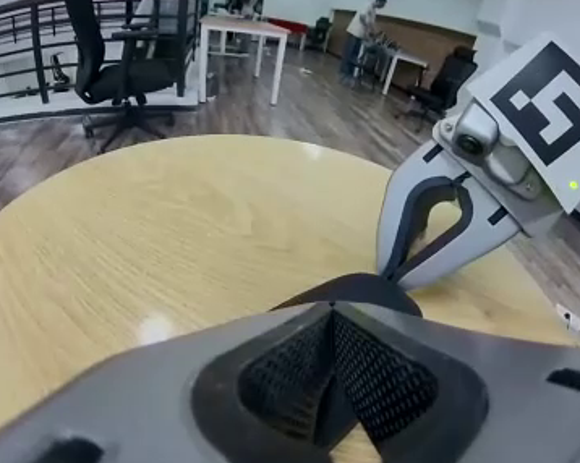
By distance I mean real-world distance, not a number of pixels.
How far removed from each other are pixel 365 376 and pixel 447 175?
0.140 m

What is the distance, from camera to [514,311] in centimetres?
18.7

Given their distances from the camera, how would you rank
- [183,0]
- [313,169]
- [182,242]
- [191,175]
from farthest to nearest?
[183,0]
[313,169]
[191,175]
[182,242]

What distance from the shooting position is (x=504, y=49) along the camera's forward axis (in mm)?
1935

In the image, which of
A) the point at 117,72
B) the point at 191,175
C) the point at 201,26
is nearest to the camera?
the point at 191,175

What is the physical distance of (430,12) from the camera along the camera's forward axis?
2.622 metres

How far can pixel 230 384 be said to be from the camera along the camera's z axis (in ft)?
0.197

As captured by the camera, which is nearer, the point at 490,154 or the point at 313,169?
the point at 490,154

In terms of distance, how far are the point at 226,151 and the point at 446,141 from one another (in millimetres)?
250

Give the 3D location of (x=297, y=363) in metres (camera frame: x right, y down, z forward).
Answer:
(0.002, 0.047, 0.085)

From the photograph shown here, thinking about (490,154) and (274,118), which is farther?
(274,118)

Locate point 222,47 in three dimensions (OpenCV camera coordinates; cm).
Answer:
(-128.5, -310.2, 351.1)

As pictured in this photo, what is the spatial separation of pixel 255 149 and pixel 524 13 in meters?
4.067

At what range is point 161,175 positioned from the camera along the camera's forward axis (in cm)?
24.8

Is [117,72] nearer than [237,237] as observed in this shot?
No

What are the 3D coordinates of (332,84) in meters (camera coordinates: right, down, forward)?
(0.625, -2.282, 3.345)

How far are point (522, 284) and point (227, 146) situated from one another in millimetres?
400

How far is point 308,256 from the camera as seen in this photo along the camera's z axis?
211mm

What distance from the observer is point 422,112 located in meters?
2.937

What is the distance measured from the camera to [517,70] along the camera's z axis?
3.27 inches

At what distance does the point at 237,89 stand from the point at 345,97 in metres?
1.487

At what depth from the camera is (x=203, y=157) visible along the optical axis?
0.921 ft

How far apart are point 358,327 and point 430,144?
0.143 meters
